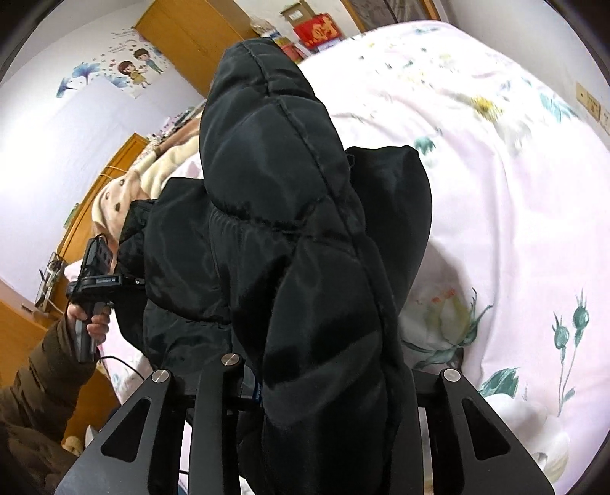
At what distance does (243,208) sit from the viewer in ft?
0.245

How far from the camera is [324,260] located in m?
0.062

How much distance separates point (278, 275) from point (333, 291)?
0.66 inches

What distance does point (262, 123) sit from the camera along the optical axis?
0.073m

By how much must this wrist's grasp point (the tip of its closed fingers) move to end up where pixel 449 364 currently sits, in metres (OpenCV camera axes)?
(0.104, 0.042, 0.002)

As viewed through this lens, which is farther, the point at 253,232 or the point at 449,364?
the point at 449,364

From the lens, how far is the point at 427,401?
0.063 metres

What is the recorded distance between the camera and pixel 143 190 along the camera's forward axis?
0.757m

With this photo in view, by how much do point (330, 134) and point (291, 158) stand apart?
0.067 ft

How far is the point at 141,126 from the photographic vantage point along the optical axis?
1.422 metres

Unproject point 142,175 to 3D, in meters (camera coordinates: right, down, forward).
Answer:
(-0.675, -0.338, 0.772)

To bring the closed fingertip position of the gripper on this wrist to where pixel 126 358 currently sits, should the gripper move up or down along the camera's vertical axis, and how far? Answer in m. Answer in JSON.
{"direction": "down", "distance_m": 0.231}

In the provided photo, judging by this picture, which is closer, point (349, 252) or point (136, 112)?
point (349, 252)

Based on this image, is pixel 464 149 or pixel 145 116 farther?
pixel 145 116

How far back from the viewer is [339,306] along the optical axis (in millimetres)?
60

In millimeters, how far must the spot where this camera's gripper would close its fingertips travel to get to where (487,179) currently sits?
230

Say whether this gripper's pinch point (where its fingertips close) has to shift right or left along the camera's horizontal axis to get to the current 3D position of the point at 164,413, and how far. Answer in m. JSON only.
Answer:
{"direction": "left", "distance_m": 0.043}

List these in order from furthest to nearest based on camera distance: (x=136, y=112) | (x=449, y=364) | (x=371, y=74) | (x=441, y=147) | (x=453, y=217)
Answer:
(x=136, y=112)
(x=371, y=74)
(x=441, y=147)
(x=453, y=217)
(x=449, y=364)

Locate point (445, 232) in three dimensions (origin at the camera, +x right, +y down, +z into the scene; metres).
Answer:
(0.136, -0.022, 0.196)

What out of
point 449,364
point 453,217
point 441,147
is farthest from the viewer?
point 441,147

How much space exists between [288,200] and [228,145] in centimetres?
3.8

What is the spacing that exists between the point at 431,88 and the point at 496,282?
1.037ft

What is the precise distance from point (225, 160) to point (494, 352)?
0.203 metres

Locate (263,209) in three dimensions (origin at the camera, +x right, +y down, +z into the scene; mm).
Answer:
(-12, -14, 70)

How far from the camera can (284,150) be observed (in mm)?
70

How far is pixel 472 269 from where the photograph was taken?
0.166 m
